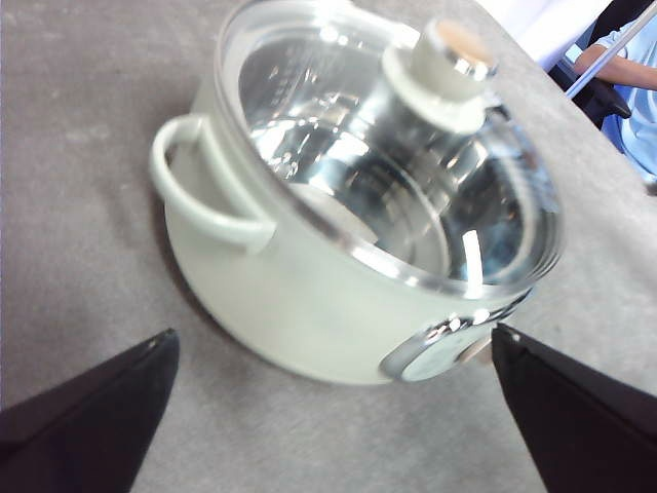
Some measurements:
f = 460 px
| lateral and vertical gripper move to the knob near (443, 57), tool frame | 5.5 cm to the right and 7.9 cm up |
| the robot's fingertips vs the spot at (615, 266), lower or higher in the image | lower |
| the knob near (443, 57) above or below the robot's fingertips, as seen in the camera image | above |
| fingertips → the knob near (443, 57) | 17.3 cm |
